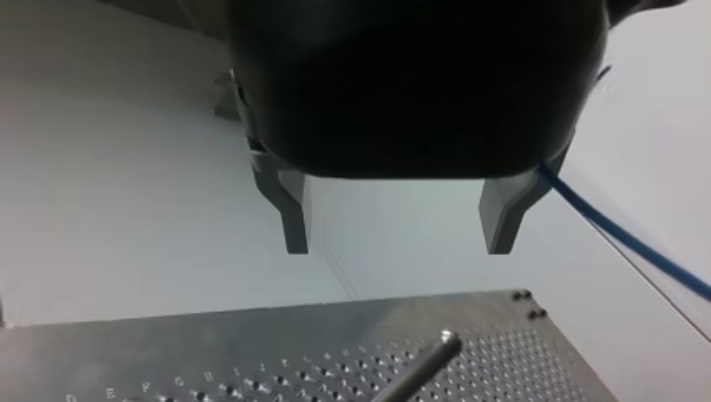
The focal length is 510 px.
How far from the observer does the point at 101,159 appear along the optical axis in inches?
56.57

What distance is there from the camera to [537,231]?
1174 millimetres

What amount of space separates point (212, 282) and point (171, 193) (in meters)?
0.338

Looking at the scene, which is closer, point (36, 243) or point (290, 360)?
point (290, 360)

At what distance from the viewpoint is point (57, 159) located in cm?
134.0

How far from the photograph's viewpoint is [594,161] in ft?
4.147

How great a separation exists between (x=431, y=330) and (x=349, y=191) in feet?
3.706

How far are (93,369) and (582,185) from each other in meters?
1.224

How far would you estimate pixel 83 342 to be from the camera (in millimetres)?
295

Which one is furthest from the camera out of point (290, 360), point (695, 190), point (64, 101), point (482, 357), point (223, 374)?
point (64, 101)

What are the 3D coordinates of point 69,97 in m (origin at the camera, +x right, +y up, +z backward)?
(-0.890, 0.364, -1.560)

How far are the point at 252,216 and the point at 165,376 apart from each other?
134.5cm

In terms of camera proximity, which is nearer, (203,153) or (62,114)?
(62,114)

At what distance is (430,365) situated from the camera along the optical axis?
228 millimetres

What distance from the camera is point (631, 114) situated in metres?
1.214

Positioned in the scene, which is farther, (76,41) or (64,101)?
(76,41)

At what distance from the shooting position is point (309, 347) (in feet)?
1.290

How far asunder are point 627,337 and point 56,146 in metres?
1.464

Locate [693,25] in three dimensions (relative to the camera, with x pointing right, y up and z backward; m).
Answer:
(0.726, 0.419, -1.113)

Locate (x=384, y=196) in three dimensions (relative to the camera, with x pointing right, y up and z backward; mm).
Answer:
(69, 60, -1503)

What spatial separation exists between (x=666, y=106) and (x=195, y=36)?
81.01 inches

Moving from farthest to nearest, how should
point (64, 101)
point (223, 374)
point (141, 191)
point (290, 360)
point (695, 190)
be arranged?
point (64, 101)
point (141, 191)
point (695, 190)
point (290, 360)
point (223, 374)

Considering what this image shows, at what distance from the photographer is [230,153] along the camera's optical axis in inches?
72.19
